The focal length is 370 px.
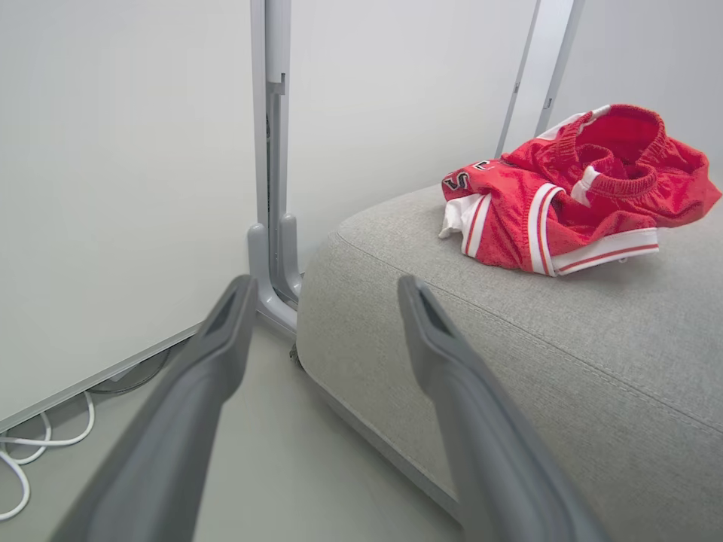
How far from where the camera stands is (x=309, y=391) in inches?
26.61

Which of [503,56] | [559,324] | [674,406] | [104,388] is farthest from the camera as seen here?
[503,56]

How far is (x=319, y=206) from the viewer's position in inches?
32.24

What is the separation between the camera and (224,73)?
526mm

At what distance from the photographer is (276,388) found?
2.201 ft

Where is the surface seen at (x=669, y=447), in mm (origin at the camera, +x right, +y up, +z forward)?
(220, -126, 270)

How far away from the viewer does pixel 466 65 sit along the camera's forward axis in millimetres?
1031

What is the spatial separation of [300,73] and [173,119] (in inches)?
9.72

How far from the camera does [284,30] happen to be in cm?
57.5

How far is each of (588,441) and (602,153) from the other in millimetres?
268

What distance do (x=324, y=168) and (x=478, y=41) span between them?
2.120 feet

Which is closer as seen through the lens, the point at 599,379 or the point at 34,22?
the point at 599,379

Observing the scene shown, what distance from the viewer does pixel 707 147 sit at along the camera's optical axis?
0.988 meters

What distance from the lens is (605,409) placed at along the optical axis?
0.293 meters

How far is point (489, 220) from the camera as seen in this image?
377 millimetres

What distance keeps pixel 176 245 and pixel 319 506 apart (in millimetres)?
444

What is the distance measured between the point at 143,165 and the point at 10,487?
48.3cm

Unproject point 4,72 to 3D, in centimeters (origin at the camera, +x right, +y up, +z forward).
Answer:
(-37.0, 20.6, 33.9)

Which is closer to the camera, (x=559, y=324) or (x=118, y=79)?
(x=559, y=324)

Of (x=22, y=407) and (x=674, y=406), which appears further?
(x=22, y=407)

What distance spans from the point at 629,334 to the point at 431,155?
87.7cm

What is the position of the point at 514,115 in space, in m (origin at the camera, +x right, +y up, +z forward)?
(0.534, 0.546, 1.298)

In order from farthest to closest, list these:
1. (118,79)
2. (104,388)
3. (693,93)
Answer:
(693,93), (104,388), (118,79)
